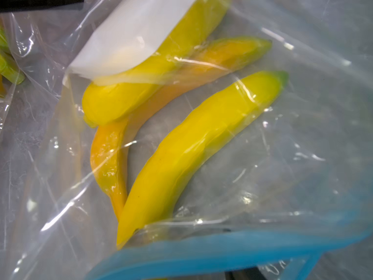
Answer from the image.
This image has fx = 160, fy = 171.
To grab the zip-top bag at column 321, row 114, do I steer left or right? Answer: right
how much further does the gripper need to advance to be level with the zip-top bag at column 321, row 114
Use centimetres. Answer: 6.9
